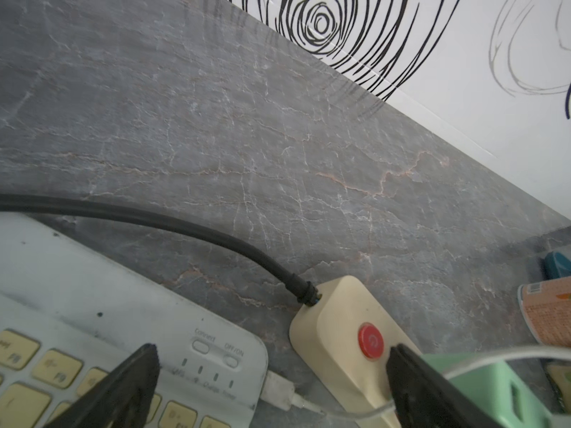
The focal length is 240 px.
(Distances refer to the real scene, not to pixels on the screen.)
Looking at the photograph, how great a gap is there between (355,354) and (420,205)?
0.661ft

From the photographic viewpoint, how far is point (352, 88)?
0.31m

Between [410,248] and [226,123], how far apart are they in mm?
195

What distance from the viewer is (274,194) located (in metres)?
0.18

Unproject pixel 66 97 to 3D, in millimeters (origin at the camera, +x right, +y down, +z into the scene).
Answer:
(-128, -64, 135)

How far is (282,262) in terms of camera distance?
0.16m

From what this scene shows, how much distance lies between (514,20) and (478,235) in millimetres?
248

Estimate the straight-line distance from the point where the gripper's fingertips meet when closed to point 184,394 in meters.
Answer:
0.05

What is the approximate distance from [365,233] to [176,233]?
0.15m

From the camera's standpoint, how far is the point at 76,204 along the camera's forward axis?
111mm

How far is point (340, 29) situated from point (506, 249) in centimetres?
34.5

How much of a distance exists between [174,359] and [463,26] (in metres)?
0.45

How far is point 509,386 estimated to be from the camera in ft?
0.30

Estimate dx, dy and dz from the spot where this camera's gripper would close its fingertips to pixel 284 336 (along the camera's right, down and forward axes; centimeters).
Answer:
(0.4, 1.5, 4.3)

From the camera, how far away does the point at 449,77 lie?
360 millimetres

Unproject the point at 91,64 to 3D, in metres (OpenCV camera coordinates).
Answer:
(-0.127, -0.092, 0.152)

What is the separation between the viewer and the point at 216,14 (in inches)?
9.44

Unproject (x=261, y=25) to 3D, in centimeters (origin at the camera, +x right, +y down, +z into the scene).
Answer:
(-2.8, -19.9, 27.2)

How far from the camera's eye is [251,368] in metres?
0.12

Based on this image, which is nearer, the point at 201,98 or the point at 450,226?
the point at 201,98

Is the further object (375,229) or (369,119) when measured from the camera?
(369,119)

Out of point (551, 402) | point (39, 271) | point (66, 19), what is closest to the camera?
point (39, 271)

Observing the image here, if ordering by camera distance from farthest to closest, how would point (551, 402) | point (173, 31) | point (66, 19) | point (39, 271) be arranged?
point (551, 402) → point (173, 31) → point (66, 19) → point (39, 271)

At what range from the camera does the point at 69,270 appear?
3.96 inches

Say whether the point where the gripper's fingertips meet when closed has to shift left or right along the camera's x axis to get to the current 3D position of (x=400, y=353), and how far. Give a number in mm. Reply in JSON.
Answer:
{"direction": "right", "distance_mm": 45}

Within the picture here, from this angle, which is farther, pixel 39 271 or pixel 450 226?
pixel 450 226

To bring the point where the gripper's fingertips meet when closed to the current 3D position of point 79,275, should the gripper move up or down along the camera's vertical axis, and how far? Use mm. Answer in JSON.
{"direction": "up", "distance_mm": 26}
